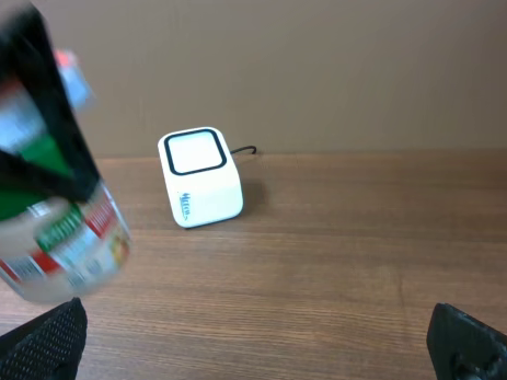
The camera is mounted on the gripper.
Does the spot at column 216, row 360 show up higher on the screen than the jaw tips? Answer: No.
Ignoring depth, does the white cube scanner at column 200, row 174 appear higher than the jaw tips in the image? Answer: Yes.
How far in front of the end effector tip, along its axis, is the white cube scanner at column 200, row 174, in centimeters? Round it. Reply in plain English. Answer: Measured along the approach axis, the fingertips are short of the white cube scanner at column 200, row 174 by 33 centimeters.
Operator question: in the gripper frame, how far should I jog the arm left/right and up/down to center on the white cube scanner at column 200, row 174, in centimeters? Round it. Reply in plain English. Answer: The alignment correction needed for the white cube scanner at column 200, row 174 in the tool frame is 7 centimeters to the left and 9 centimeters down.
